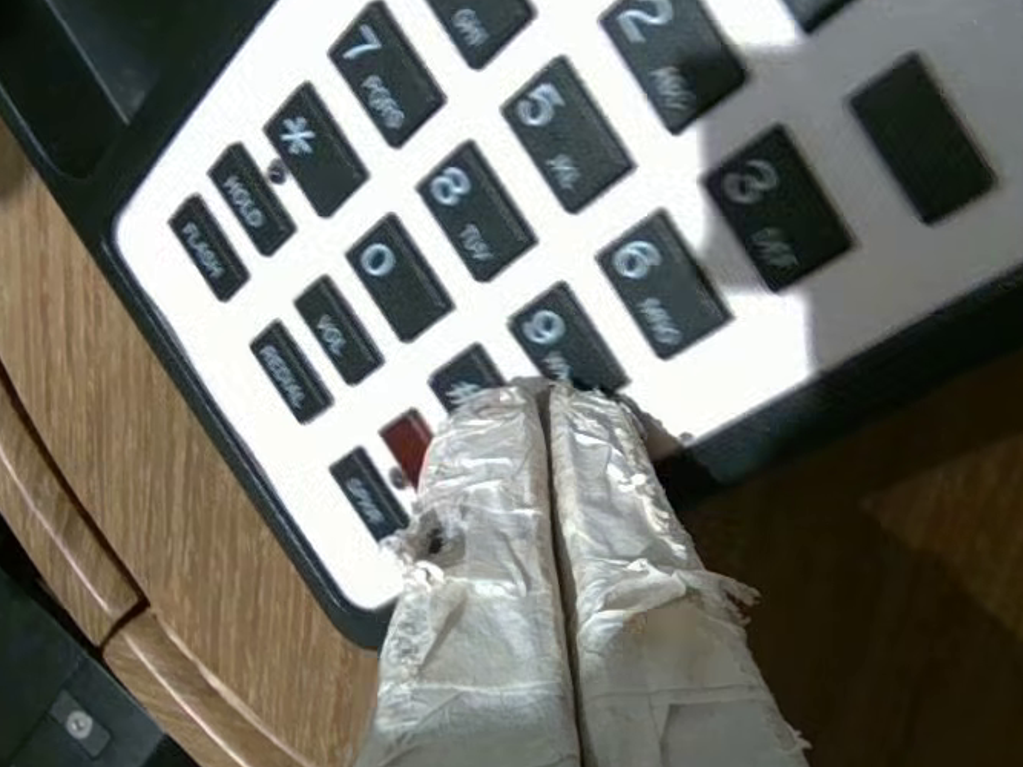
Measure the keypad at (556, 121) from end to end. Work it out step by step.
True size ≈ 1.4 cm
Edge pixels: (531, 80), (601, 192)
Apparent size = √((601 − 531)² + (192 − 80)²) = 132 px
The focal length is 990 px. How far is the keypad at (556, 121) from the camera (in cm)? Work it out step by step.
Distance = focal length × true size ÷ apparent size = 990 × 1.4 ÷ 132 = 10.5 cm
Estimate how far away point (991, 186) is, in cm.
9.1
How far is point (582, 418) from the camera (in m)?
0.116
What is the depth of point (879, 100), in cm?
9.2
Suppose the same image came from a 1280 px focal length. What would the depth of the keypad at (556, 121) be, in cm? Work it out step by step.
Distance = focal length × true size ÷ apparent size = 1280 × 1.4 ÷ 132 = 13.6 cm
